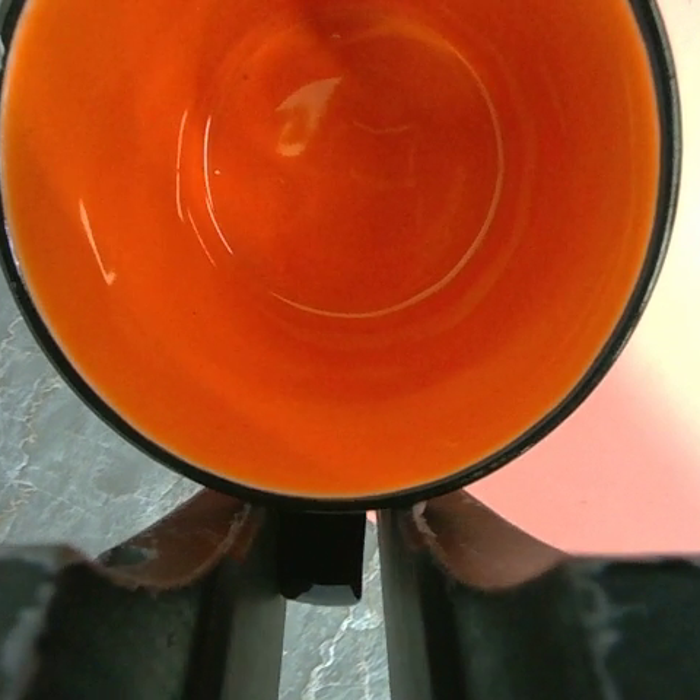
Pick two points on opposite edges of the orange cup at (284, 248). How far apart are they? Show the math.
Real size ≈ 8.4 cm
Edges: (15, 248), (643, 248)
Apparent size = 643 - 15 = 628 px
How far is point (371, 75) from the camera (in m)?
0.141
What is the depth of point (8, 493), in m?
0.200
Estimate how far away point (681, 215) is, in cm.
15.7
